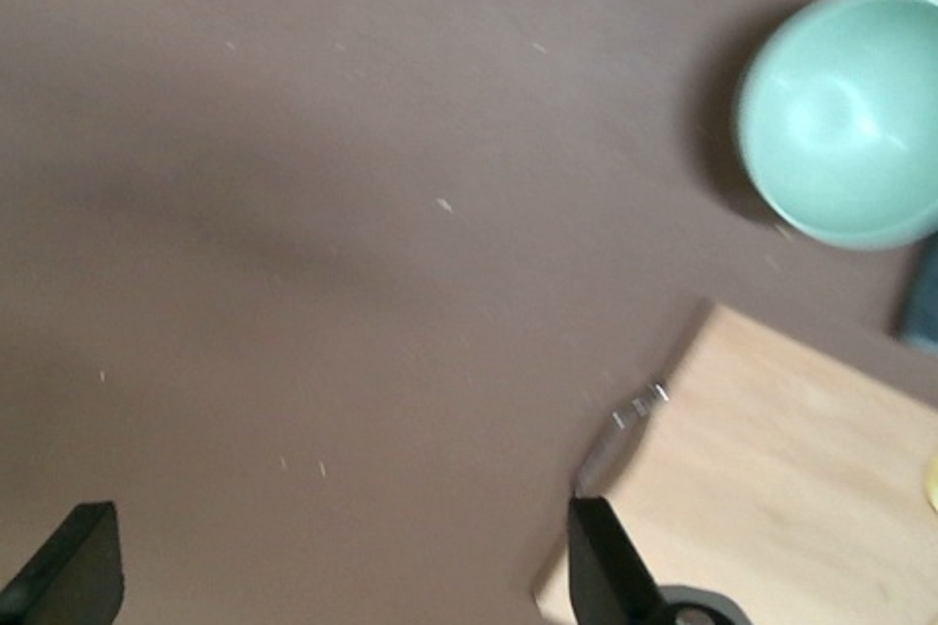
Query: For the gripper to line up with the green bowl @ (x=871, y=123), what vertical move in the gripper's frame is needed, in centimeters?
Result: up 9.1 cm
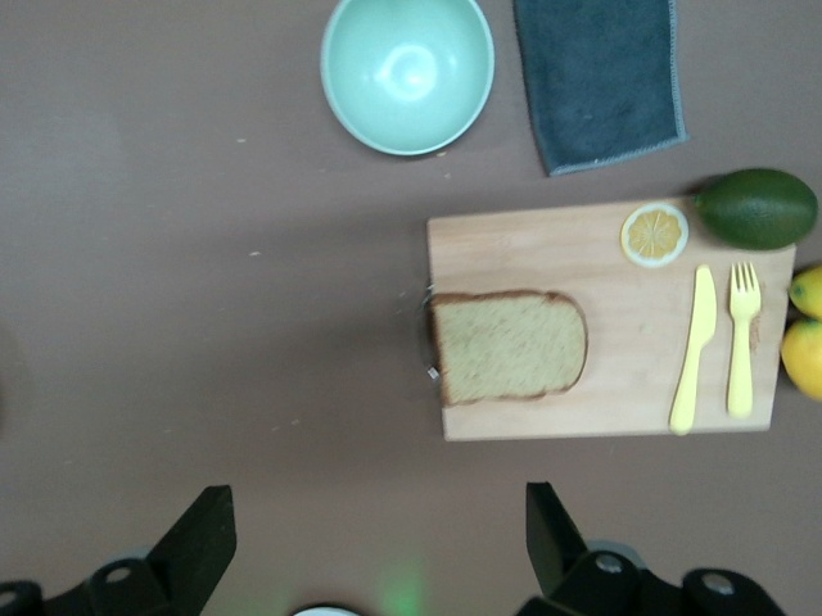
Query: For the gripper to line up with the cutting board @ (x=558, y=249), what vertical move in the gripper's frame is needed, in centimeters?
Result: up 8.1 cm
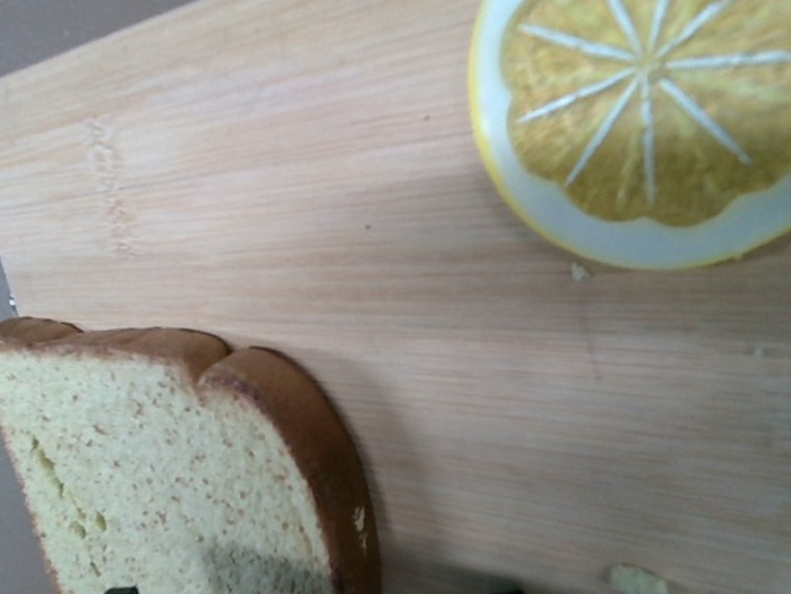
Query: For the gripper to line up with the cutting board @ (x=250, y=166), what vertical move in the gripper's frame is needed, in centimeters?
Result: up 10.8 cm
